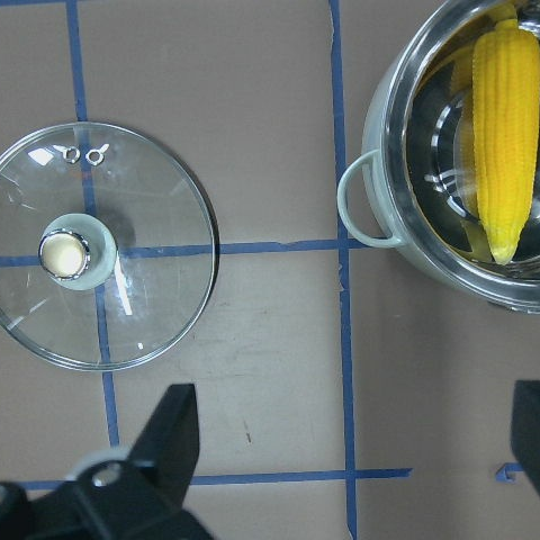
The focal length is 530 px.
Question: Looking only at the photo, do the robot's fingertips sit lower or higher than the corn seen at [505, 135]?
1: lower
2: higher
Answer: 1: lower

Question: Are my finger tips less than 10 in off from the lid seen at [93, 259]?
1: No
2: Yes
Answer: 1: No

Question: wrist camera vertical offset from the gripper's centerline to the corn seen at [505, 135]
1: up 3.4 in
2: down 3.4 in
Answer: 1: up 3.4 in

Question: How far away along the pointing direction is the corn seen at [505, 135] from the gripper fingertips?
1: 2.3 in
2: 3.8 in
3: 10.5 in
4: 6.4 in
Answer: 3: 10.5 in

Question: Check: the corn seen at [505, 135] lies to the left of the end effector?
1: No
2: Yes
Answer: 1: No

